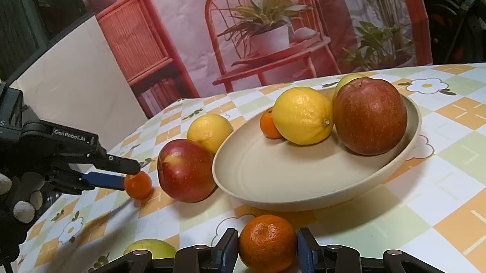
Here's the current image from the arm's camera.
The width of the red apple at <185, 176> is 2.1 inches.
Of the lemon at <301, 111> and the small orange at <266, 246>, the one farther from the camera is the lemon.
